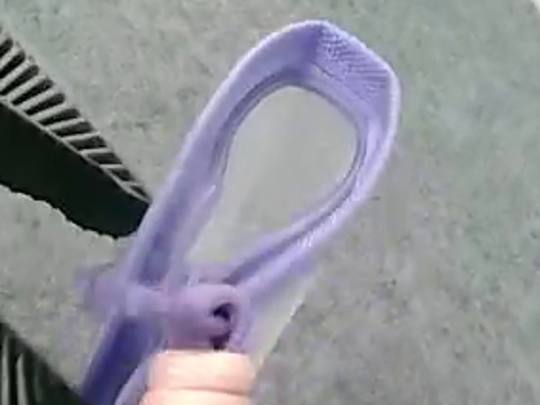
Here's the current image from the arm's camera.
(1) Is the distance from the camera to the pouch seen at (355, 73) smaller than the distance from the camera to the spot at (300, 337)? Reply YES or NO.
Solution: YES
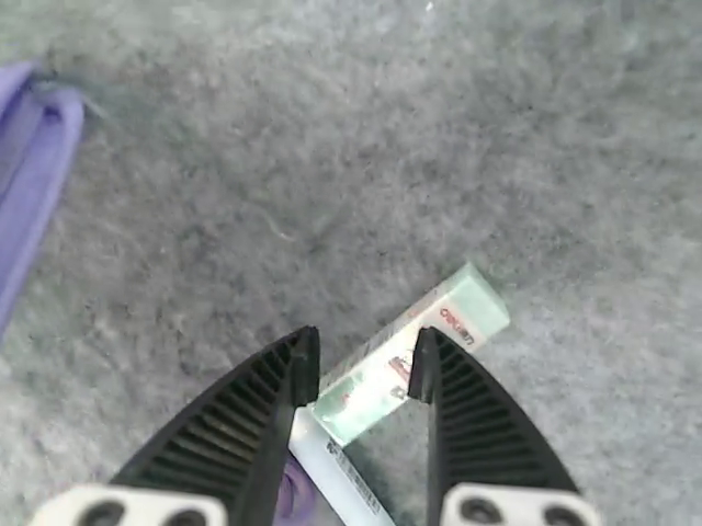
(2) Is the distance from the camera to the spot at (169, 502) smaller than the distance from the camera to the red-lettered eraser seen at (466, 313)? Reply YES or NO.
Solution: YES
